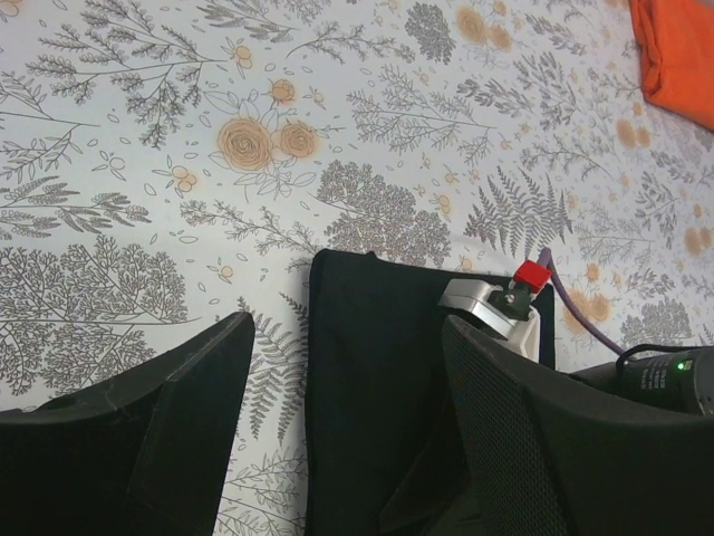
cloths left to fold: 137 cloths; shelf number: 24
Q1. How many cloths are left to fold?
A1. There are 137 cloths left to fold.

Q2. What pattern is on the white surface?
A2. It has line-drawn leaves and ferns with small orange-tan flowers.

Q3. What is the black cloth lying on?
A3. The white botanical-print surface.

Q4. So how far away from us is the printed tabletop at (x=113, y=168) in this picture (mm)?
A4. About 267 millimeters.

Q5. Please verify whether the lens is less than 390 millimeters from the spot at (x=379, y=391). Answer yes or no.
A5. yes

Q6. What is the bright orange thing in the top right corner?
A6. It looks like a piece of orange fabric, only partly in view.

